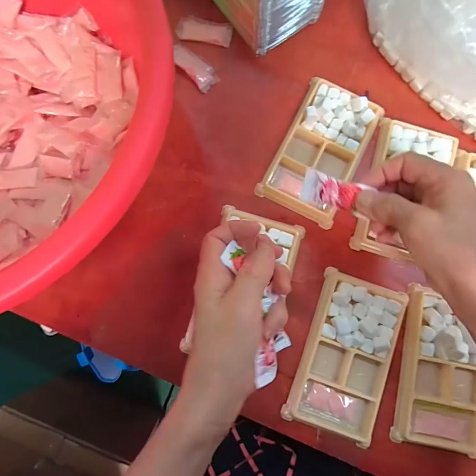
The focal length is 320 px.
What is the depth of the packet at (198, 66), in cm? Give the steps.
Endpoints: (174, 45), (212, 85)
Actual size ≈ 5.7 cm
Size in the image = √((212 − 174)² + (85 − 45)²) = 55 px
Depth = focal length × actual size ÷ size in the image = 320 × 5.7 ÷ 55 = 33.2 cm
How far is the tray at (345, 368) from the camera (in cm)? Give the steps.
Endpoints: (365, 281), (318, 430)
Actual size ≈ 13.9 cm
Size in the image = √((365 − 318)² + (430 − 281)²) = 156 px
Depth = focal length × actual size ÷ size in the image = 320 × 13.9 ÷ 156 = 28.5 cm
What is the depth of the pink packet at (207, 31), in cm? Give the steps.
Endpoints: (176, 26), (232, 35)
Actual size ≈ 5.8 cm
Size in the image = √((232 − 176)² + (35 − 26)²) = 57 px
Depth = focal length × actual size ÷ size in the image = 320 × 5.8 ÷ 57 = 32.6 cm
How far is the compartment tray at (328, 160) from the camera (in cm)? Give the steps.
Endpoints: (350, 91), (290, 210)
Actual size ≈ 13.0 cm
Size in the image = √((350 − 290)² + (210 − 91)²) = 133 px
Depth = focal length × actual size ÷ size in the image = 320 × 13.0 ÷ 133 = 31.3 cm
